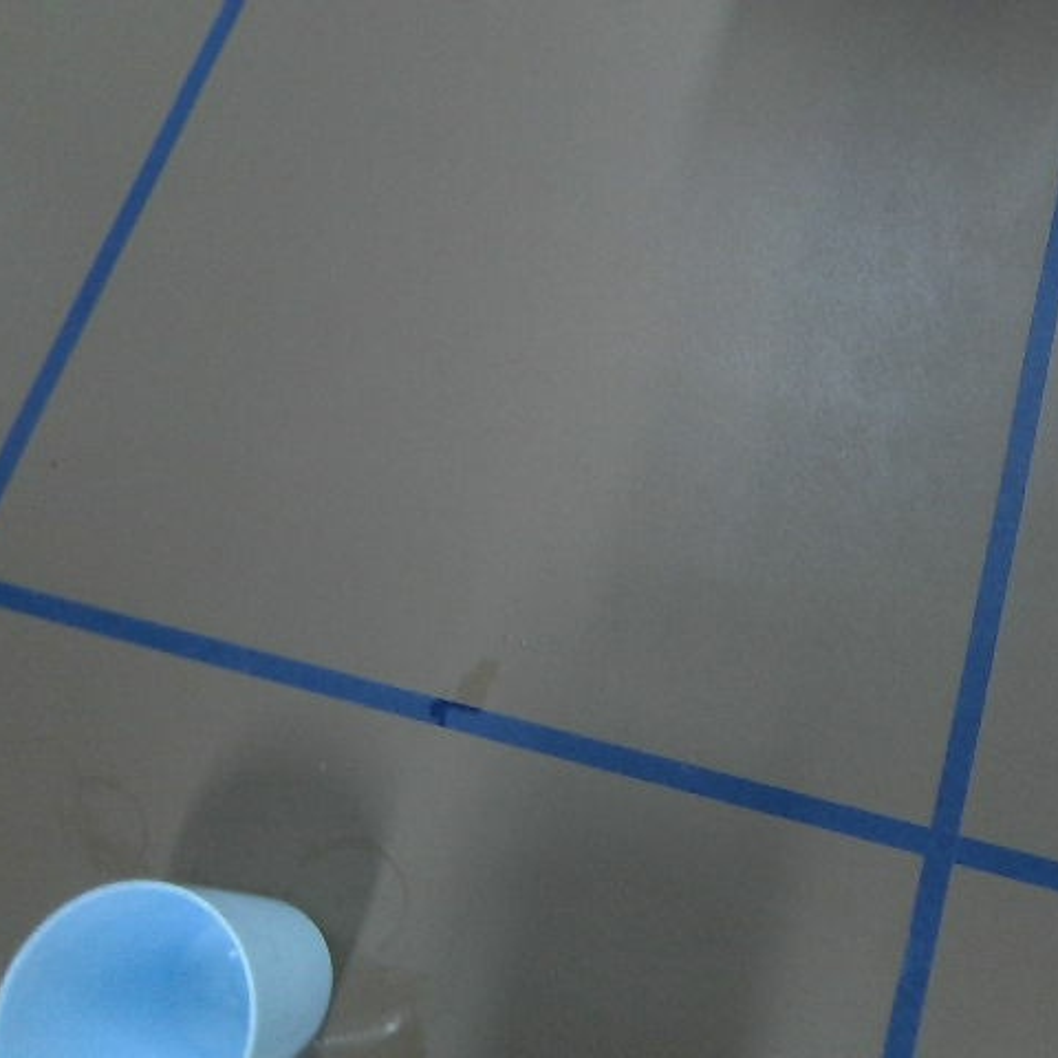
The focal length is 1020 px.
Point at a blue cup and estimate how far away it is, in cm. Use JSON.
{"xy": [144, 968], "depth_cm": 34.4}
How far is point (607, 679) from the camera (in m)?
0.38
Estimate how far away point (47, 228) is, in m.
0.45
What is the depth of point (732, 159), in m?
0.44
